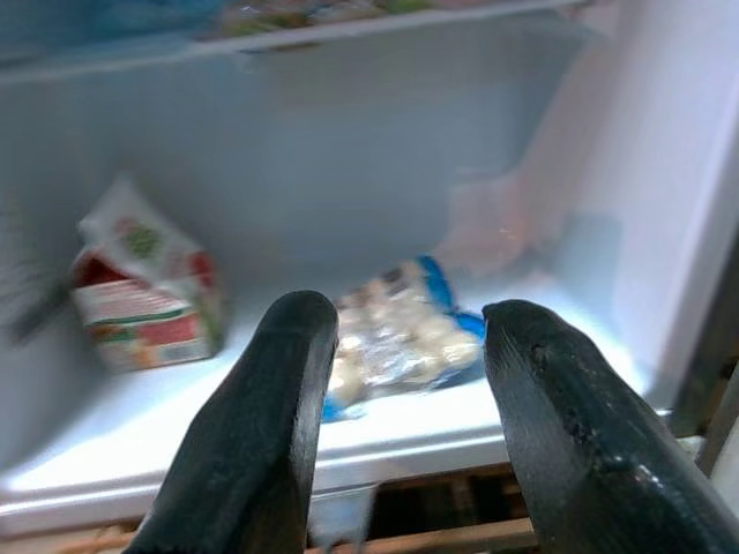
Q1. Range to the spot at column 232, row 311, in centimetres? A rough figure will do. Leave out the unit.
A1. 34

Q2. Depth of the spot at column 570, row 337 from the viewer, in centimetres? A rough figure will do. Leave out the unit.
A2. 7

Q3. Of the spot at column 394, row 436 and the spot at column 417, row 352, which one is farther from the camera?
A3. spot at column 417, row 352

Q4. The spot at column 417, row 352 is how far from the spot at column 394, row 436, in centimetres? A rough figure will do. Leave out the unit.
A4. 5

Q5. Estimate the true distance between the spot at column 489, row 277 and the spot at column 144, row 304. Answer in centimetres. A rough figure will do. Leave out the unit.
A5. 23

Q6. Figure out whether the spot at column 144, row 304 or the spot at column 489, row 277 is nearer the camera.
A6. spot at column 144, row 304

